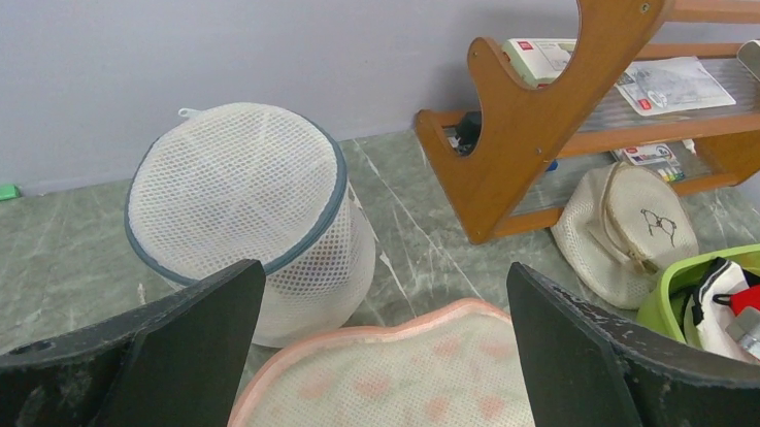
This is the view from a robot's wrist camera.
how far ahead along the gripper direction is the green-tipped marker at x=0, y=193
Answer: 180 millimeters
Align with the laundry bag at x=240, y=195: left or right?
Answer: left
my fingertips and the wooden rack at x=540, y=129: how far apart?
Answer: 270 millimeters
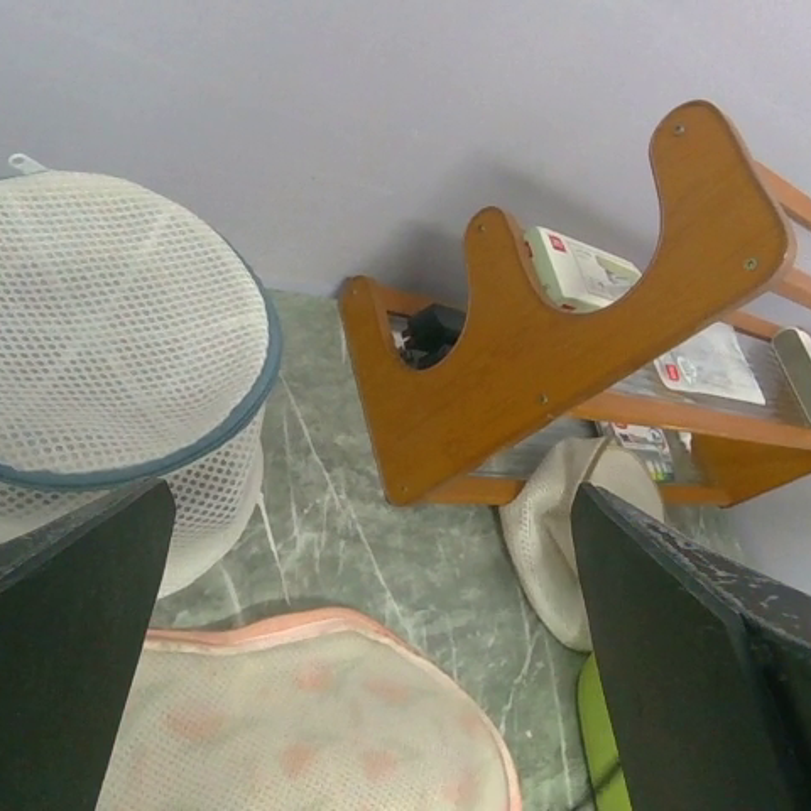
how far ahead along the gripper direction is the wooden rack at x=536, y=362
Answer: 212 millimeters
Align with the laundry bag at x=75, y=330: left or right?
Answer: left
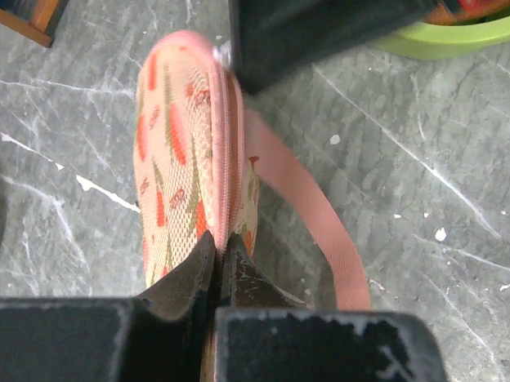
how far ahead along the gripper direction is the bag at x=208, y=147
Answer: 22 millimeters
